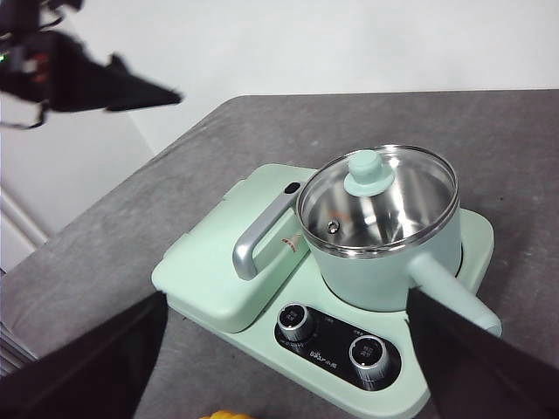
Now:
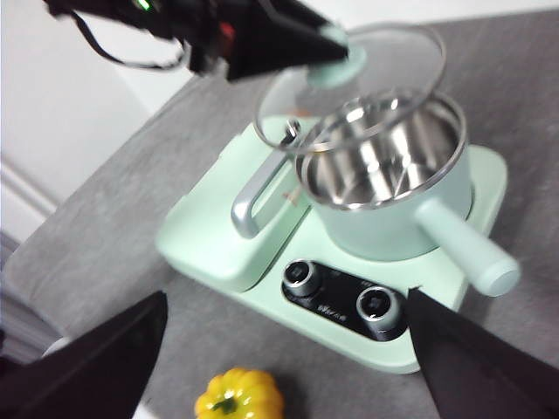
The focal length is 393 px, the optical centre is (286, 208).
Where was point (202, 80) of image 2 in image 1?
[209, 126]
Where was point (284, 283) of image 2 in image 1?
[278, 326]
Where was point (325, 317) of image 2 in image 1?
[316, 363]
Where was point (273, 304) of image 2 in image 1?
[265, 347]
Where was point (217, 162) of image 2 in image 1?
[220, 204]
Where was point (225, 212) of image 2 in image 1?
[226, 252]
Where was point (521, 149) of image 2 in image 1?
[508, 215]
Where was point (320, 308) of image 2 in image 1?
[312, 354]
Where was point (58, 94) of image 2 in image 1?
[66, 127]
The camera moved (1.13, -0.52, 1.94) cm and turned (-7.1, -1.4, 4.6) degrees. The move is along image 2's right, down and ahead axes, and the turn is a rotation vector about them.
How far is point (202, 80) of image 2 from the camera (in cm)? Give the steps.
Same point in image 1: (209, 126)
Lens distortion: small
Corrected for the turn = (209, 126) rotated by (7.1, 1.4, -4.6) degrees = (208, 80)
Parallax in x = 208 - 202 = 6 px, too small to triangulate
Depth by eye ≈ 99.2 cm
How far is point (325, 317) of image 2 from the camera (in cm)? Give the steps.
Same point in image 1: (316, 363)
Lens distortion: small
Corrected for the turn = (316, 363) rotated by (7.1, 1.4, -4.6) degrees = (334, 306)
Parallax in y = 306 - 317 = -11 px
Pixels from centre = 306 - 208 = 98 px
Depth = (focal length · move down - pixels from centre · move ahead) / parallax = (393 · (-0.52) - 98 · 1.94) / (-11) = (-204.36 - 190.12) / (-11) = -394.48 / (-11) = 35.9 cm
